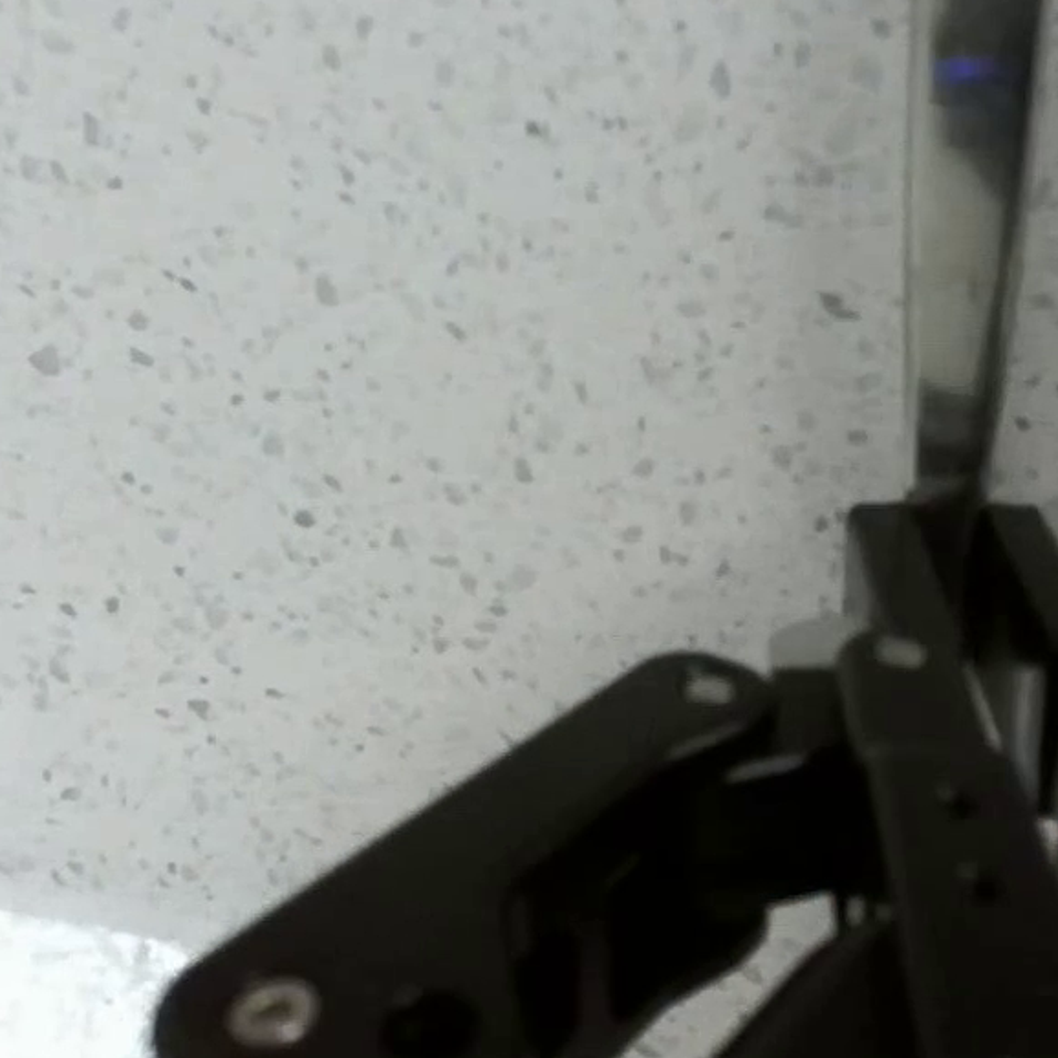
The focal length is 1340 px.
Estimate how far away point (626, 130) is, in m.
0.170
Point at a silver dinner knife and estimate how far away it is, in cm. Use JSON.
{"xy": [972, 143], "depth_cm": 15.2}
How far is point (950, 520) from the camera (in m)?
0.166
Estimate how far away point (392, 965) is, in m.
0.088
